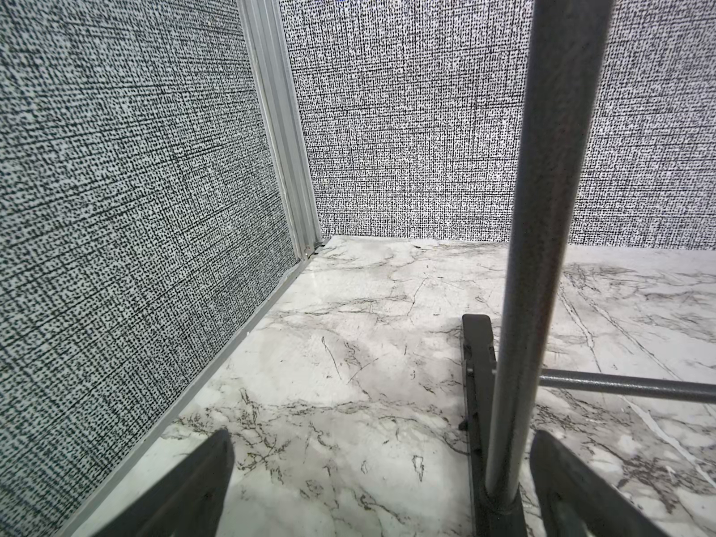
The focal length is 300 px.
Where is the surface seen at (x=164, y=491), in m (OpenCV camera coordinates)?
(-0.044, 0.047, 0.070)

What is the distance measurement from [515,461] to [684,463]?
0.147 m

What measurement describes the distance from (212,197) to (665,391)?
473mm

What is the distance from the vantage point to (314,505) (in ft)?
0.615

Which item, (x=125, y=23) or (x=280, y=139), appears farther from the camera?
(x=280, y=139)

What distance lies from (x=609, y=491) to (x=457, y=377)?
19.0 centimetres

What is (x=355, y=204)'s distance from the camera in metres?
0.529

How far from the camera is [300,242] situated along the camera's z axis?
548mm

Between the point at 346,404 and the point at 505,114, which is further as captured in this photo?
the point at 505,114

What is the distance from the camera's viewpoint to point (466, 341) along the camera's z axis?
0.254 meters

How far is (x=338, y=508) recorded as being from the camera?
0.184 metres

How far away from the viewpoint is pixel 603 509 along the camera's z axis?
61mm

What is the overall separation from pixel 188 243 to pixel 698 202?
2.099ft

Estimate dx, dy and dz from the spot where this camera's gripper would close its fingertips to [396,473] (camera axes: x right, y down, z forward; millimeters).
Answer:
(20, 75, 102)

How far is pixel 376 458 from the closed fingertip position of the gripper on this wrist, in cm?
13.2

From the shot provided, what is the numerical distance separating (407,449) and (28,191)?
0.319 m

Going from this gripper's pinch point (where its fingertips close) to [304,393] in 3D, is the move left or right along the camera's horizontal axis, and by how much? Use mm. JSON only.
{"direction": "left", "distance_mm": 50}

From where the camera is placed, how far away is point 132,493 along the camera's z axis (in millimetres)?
209

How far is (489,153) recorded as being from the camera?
43.5 centimetres

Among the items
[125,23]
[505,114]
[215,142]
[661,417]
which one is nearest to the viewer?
[661,417]

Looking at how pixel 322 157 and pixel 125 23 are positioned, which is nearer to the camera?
pixel 125 23

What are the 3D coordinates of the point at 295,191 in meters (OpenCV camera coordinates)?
(-0.106, -0.124, 0.524)

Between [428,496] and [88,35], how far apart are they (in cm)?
41.1

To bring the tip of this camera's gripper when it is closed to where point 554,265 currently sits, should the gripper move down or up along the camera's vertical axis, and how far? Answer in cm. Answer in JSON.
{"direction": "up", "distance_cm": 5.3}

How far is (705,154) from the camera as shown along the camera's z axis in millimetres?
351

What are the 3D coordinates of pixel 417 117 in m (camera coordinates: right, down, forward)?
(0.090, -0.209, 0.443)

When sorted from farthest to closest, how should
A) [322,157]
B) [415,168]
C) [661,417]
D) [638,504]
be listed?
[322,157]
[415,168]
[661,417]
[638,504]
